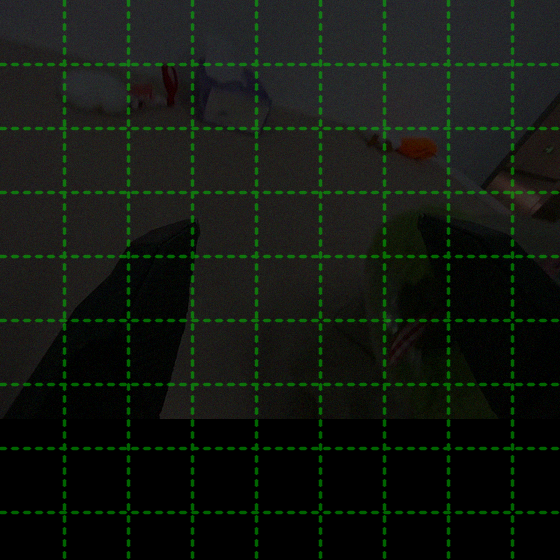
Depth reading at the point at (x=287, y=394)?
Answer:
Approximately 0.204 m.
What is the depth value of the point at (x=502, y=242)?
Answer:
Approximately 0.075 m.
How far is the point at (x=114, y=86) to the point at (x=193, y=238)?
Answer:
Approximately 0.367 m.
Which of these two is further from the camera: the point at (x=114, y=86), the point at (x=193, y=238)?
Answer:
The point at (x=114, y=86).
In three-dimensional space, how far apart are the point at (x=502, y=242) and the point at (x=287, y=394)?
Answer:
Approximately 0.172 m.
